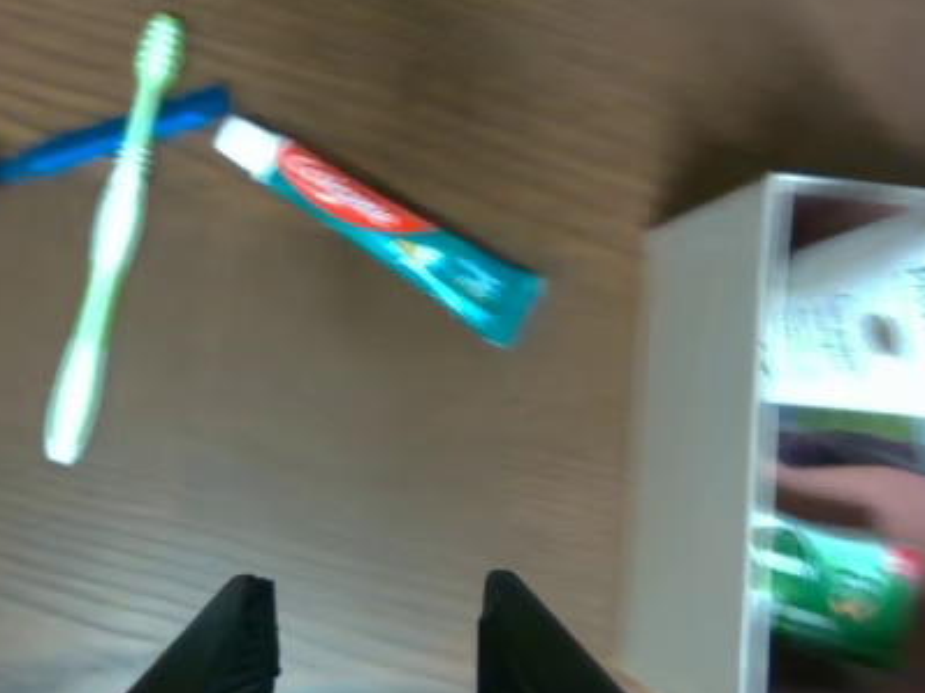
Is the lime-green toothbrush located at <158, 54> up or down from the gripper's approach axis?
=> up
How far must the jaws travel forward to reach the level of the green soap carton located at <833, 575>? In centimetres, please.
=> 15.9 centimetres
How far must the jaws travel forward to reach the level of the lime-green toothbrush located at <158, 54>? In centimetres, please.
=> 27.3 centimetres
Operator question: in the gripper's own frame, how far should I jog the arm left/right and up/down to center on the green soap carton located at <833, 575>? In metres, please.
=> right by 0.192 metres and down by 0.144 metres
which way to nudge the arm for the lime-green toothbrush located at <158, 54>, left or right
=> left
